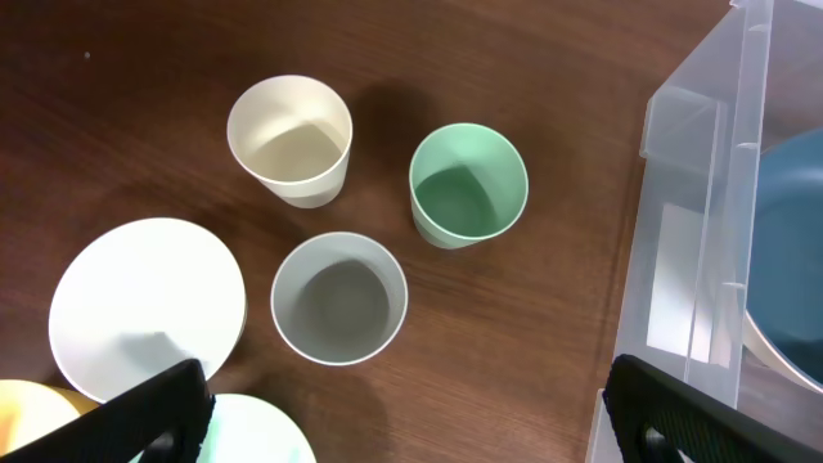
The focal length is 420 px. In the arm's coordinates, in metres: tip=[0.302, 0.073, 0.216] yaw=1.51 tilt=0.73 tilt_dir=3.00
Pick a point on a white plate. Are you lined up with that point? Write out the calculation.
White plate: at (145, 309)
Where the gripper would land if lowered vertically: (389, 358)
Offset right in the picture ≈ -0.181 m
Offset up in the picture ≈ 0.034 m
Picture right, in the arm's axes = (cos(yaw), sin(yaw)) = (cos(1.51), sin(1.51)) = (0.061, 0.998)
Picture up, in the arm's axes = (-sin(yaw), cos(yaw)) = (-0.998, 0.061)
Move = offset right × picture right + offset up × picture up = -0.181 × (0.061, 0.998) + 0.034 × (-0.998, 0.061) = (-0.045, -0.179) m
Target = tip + move = (0.302, 0.073) + (-0.045, -0.179) = (0.257, -0.106) m
Length of the move = √((-0.045)² + (-0.179)²) = 0.185 m
Lined up (within 0.02 m)? 0.185 ≥ 0.02, so no
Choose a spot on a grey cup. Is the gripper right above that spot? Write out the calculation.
Grey cup: at (340, 297)
Where the gripper would land if lowered vertically: (389, 358)
Offset right in the picture ≈ -0.039 m
Offset up in the picture ≈ 0.045 m
Picture right, in the arm's axes = (cos(yaw), sin(yaw)) = (cos(1.51), sin(1.51)) = (0.061, 0.998)
Picture up, in the arm's axes = (-sin(yaw), cos(yaw)) = (-0.998, 0.061)
Move = offset right × picture right + offset up × picture up = -0.039 × (0.061, 0.998) + 0.045 × (-0.998, 0.061) = (-0.047, -0.036) m
Target = tip + move = (0.302, 0.073) + (-0.047, -0.036) = (0.255, 0.037) m
Length of the move = √((-0.047)² + (-0.036)²) = 0.059 m
Lined up (within 0.02 m)? 0.059 ≥ 0.02, so no
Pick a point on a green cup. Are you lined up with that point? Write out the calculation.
Green cup: at (468, 184)
Where the gripper would land if lowered vertically: (389, 358)
Offset right in the picture ≈ 0.062 m
Offset up in the picture ≈ 0.137 m
Picture right, in the arm's axes = (cos(yaw), sin(yaw)) = (cos(1.51), sin(1.51)) = (0.061, 0.998)
Picture up, in the arm's axes = (-sin(yaw), cos(yaw)) = (-0.998, 0.061)
Move = offset right × picture right + offset up × picture up = 0.062 × (0.061, 0.998) + 0.137 × (-0.998, 0.061) = (-0.133, 0.070) m
Target = tip + move = (0.302, 0.073) + (-0.133, 0.070) = (0.169, 0.143) m
Length of the move = √((-0.133)² + 0.070²) = 0.150 m
Lined up (within 0.02 m)? 0.150 ≥ 0.02, so no
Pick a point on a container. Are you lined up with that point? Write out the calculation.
Container: at (719, 193)
Where the gripper would land if lowered vertically: (389, 358)
Offset right in the picture ≈ 0.184 m
Offset up in the picture ≈ 0.093 m
Picture right, in the arm's axes = (cos(yaw), sin(yaw)) = (cos(1.51), sin(1.51)) = (0.061, 0.998)
Picture up, in the arm's axes = (-sin(yaw), cos(yaw)) = (-0.998, 0.061)
Move = offset right × picture right + offset up × picture up = 0.184 × (0.061, 0.998) + 0.093 × (-0.998, 0.061) = (-0.082, 0.189) m
Target = tip + move = (0.302, 0.073) + (-0.082, 0.189) = (0.220, 0.262) m
Length of the move = √((-0.082)² + 0.189²) = 0.206 m
Lined up (within 0.02 m)? 0.206 ≥ 0.02, so no
